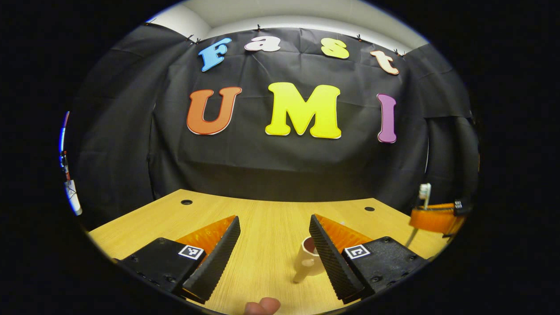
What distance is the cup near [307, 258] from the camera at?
183 mm
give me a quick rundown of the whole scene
Fisheye view over a light wood table with two black and orange gripper jaws reaching in from the bottom and a pale cup near the right one. Behind the table is a black cloth backdrop with colorful letters spelling "Fast UMI". Something orange and black sits at the right edge, and what looks like fingertips show at the bottom.
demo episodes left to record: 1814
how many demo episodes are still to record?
1814 episodes
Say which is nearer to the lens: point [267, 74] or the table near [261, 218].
the table near [261, 218]
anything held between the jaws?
Nothing held
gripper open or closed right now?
The gripper is open, with a wide gap between its two jaws.
